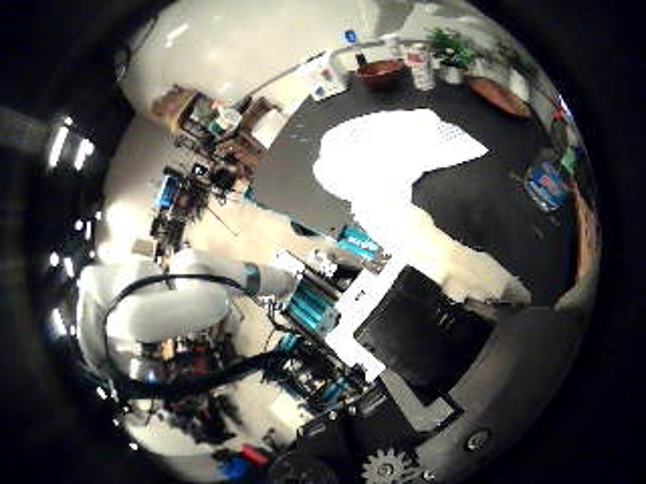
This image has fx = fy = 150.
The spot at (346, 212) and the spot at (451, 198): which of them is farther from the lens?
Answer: spot at (346, 212)
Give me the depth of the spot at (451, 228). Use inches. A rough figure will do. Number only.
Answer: 9
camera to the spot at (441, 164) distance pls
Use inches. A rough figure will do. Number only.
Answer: 10
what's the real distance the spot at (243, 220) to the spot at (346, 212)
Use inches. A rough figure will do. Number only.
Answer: 80
